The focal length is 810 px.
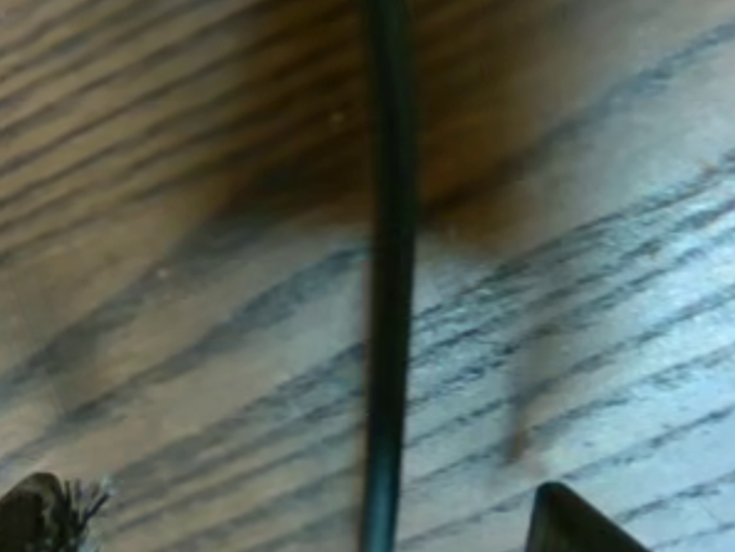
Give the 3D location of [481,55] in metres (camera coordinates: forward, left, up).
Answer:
(0.081, -0.011, 0.022)

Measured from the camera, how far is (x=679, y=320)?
0.318 ft

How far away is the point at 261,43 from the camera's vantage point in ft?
0.267

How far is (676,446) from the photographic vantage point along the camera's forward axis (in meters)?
0.107

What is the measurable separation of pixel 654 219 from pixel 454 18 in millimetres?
32

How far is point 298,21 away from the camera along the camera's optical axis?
80 mm

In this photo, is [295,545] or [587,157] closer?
[587,157]

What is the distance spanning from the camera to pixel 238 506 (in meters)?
0.116

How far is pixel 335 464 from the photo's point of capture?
111 mm

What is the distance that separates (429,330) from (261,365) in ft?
0.072

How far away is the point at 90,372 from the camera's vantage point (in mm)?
104

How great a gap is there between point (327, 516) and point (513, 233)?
5.1 centimetres

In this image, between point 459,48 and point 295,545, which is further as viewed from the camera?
point 295,545

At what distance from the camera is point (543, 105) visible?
0.084 meters

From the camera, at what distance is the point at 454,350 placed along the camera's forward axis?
0.329 ft

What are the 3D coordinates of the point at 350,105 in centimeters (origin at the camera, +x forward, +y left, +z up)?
(8.5, 0.2, 1.8)

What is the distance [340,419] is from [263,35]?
51 mm

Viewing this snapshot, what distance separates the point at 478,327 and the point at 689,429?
0.031 m

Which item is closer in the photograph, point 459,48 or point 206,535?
point 459,48

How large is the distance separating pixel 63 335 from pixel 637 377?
72 mm

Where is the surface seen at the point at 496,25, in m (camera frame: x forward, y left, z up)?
(0.080, -0.013, 0.025)
